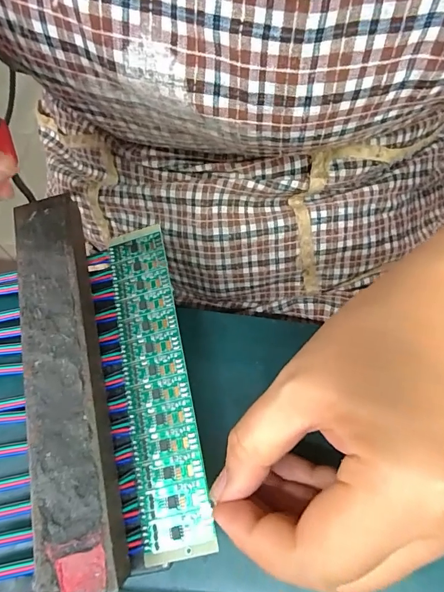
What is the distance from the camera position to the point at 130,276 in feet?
0.72

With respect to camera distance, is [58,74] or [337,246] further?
[337,246]

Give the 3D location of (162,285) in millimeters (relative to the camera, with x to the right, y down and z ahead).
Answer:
(-33, -6, 213)

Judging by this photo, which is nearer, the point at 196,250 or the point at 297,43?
the point at 297,43

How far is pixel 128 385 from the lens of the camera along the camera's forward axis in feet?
0.64

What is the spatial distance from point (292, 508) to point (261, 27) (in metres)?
0.18

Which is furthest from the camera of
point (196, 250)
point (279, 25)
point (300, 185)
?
point (196, 250)

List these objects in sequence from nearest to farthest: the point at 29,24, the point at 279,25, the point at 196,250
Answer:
the point at 279,25 → the point at 29,24 → the point at 196,250

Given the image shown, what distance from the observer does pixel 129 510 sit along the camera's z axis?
174 mm

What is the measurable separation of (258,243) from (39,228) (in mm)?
130

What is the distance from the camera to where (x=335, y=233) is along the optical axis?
0.25 metres

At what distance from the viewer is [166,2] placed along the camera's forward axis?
0.14 meters

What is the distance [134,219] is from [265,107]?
0.465ft

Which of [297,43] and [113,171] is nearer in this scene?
[297,43]

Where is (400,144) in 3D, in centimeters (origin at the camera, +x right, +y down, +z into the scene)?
(10.9, -9.2, 23.7)

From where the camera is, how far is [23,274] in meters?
0.20

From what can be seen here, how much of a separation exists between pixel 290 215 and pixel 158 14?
0.13 metres

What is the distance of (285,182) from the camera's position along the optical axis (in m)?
0.23

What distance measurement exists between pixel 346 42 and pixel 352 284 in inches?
6.57

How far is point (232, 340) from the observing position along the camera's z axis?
219 mm

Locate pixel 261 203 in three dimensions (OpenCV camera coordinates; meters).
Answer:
(0.026, -0.060, 0.253)

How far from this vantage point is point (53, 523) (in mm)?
156

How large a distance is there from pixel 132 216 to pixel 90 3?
0.14m
